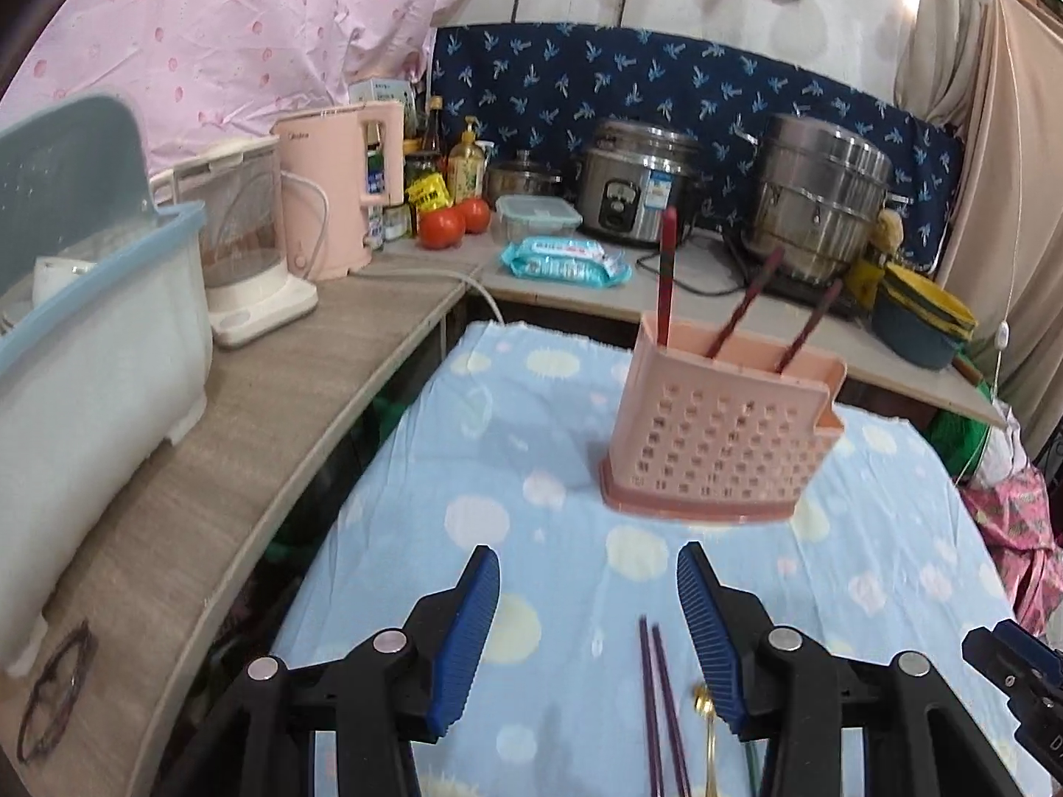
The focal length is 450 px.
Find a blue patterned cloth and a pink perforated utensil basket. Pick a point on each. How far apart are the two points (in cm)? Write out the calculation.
Blue patterned cloth: pixel (538, 84), depth ≈ 87.8 cm
Pink perforated utensil basket: pixel (714, 440), depth ≈ 31.7 cm
Difference in the image plane ≈ 90.1 cm
Depth difference = 87.8 − 31.7 = 56.1 cm
Straight-line distance = √(difference in the image plane² + depth difference²) = √(90.1² + 56.1²) = 106.1 cm
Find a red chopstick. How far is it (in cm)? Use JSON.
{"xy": [759, 283], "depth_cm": 31.1}
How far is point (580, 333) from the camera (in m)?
0.67
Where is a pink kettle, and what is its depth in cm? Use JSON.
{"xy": [320, 144], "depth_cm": 40.6}
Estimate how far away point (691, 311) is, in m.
0.66
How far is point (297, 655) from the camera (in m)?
0.22
